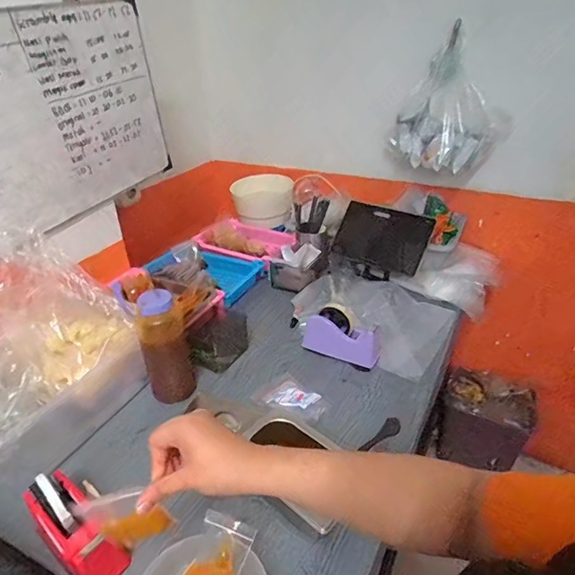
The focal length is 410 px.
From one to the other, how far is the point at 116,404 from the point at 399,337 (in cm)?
60.0

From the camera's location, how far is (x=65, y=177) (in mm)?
884

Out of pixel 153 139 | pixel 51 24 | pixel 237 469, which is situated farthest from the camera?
pixel 153 139

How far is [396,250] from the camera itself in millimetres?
1106

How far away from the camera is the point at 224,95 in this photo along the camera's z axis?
1.70m

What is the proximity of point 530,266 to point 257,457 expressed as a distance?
1189mm

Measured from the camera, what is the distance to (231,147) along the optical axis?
1.92 m

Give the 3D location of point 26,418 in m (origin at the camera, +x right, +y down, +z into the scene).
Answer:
(-0.393, 0.197, 0.622)

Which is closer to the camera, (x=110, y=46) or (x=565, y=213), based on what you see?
(x=110, y=46)

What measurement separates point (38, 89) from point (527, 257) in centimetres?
131.2

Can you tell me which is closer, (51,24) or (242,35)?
(51,24)

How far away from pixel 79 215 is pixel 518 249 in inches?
47.04

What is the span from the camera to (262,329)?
41.13 inches

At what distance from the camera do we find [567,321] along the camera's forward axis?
1292mm

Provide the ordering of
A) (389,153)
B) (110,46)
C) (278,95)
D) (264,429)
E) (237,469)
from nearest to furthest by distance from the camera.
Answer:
(237,469) → (264,429) → (110,46) → (389,153) → (278,95)

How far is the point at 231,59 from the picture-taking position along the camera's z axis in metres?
1.54

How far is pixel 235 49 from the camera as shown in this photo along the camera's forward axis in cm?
149.8

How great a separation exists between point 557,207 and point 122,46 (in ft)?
3.78

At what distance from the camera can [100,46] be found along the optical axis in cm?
88.2

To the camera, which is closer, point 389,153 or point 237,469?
point 237,469

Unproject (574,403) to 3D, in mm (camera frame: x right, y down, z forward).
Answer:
(932, 377, 1345)

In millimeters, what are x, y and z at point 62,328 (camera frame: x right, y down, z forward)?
(-392, 71, 721)

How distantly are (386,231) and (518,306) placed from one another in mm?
535
